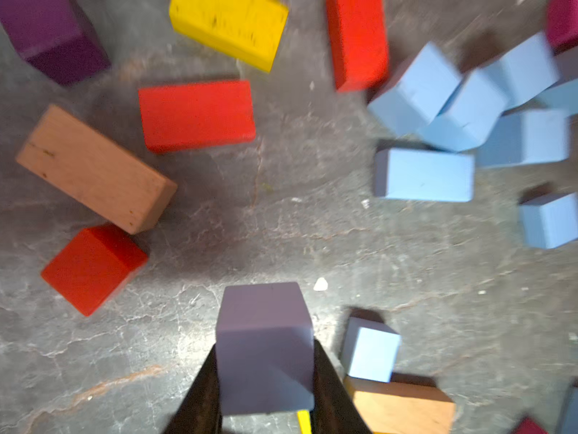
The blue block at pixel (x=414, y=175) — how long is it?
Answer:
6.4 cm
Estimate how far from the lens the red block at pixel (x=199, y=115) is.
Answer:
13.2 cm
Hey, which is nearer the camera, the wooden block at pixel (x=67, y=152) or the blue block at pixel (x=414, y=175)?
Answer:
The wooden block
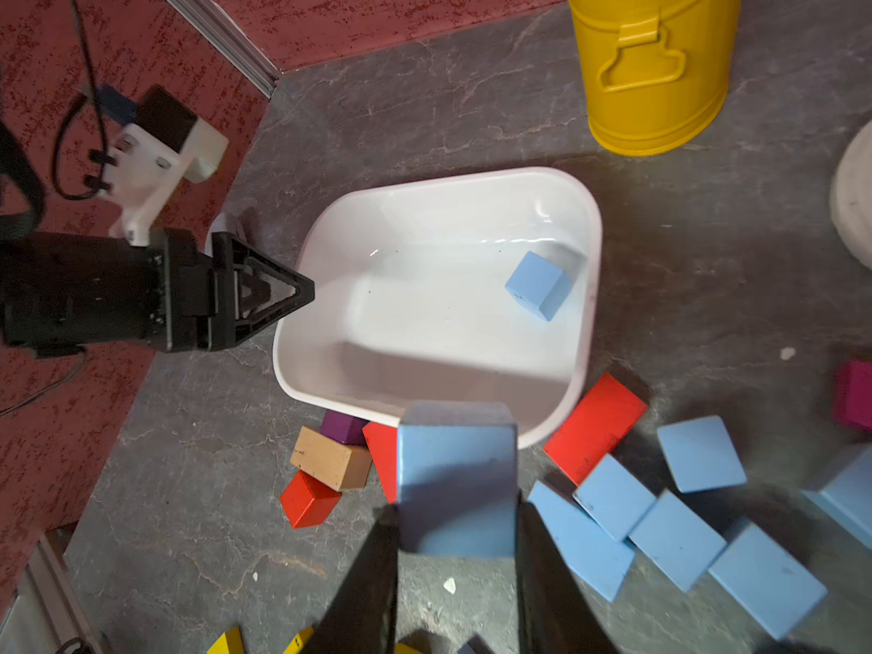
Estimate how far from the lens the longer blue block at pixel (x=597, y=557) is.
Answer:
20.0 cm
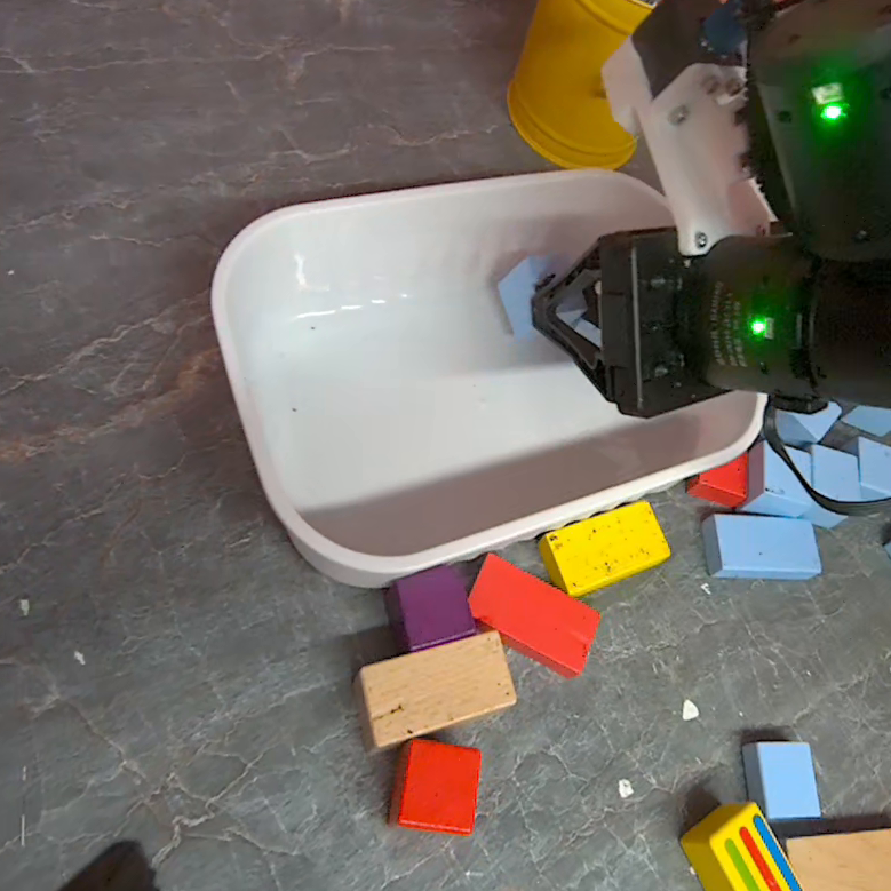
Estimate how far from the lens the wooden block at pixel (x=450, y=683) is.
Answer:
31.2 cm
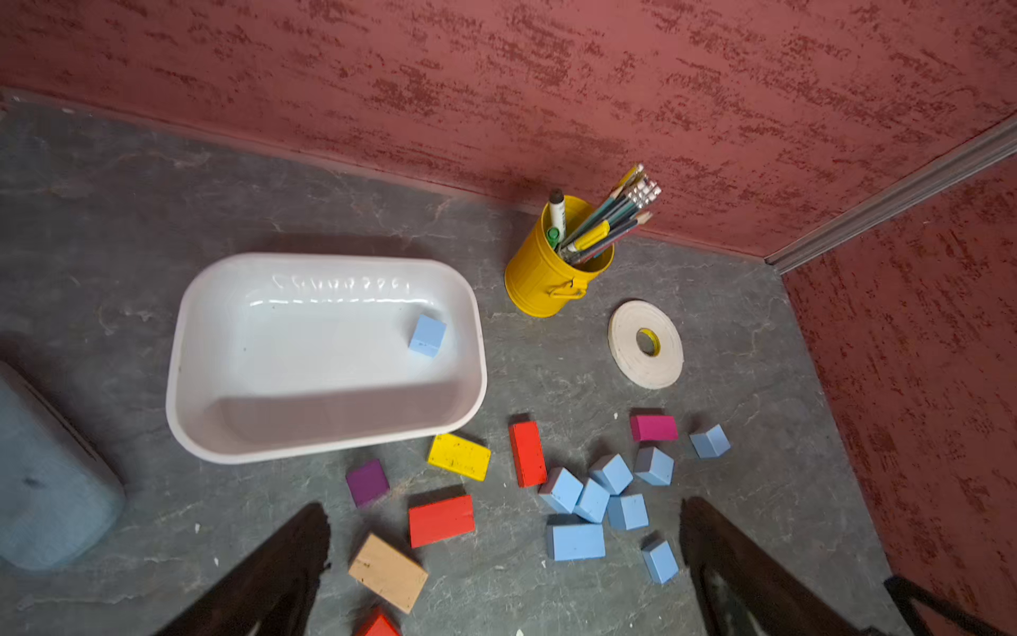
Estimate how far from the lens the wooden block at pixel (x=383, y=568) is.
Answer:
29.0 cm
